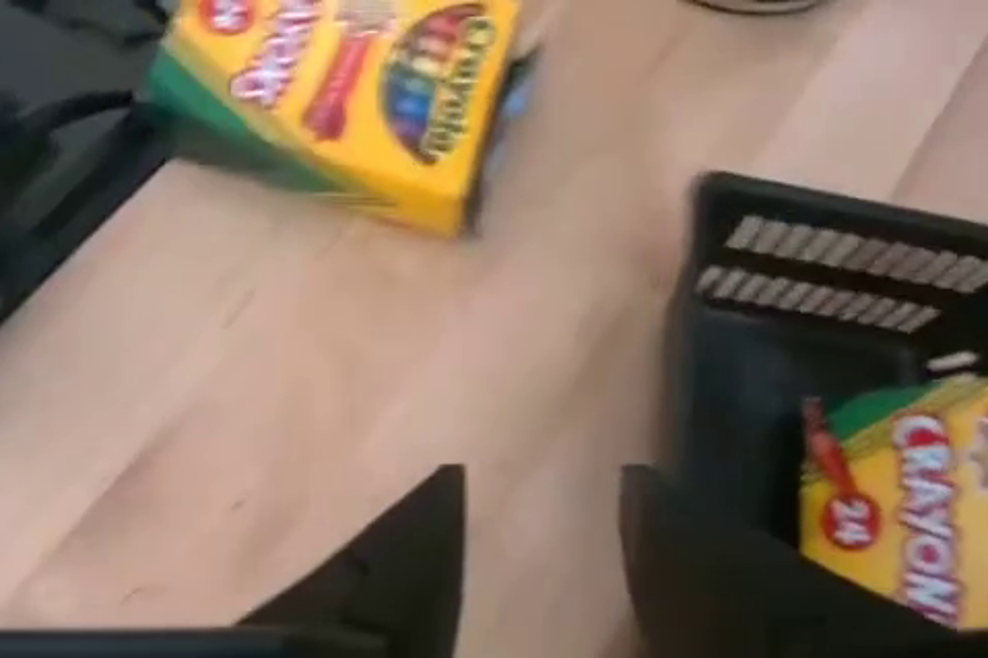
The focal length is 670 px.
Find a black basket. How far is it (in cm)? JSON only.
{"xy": [846, 298], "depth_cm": 20.2}
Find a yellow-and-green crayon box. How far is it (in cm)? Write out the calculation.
Location: (326, 93)
Endpoints: (163, 40), (496, 121)
Apparent size = sqrt((496 - 163)**2 + (121 - 40)**2) = 343 px
Real size ~ 9.8 cm
Depth = focal length * real size / apparent size = 670 * 9.8 / 343 = 19.1 cm
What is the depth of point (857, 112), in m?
0.243
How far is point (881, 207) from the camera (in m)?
0.170
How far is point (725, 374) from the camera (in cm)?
21.1
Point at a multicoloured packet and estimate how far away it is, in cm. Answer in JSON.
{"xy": [978, 481], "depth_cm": 15.7}
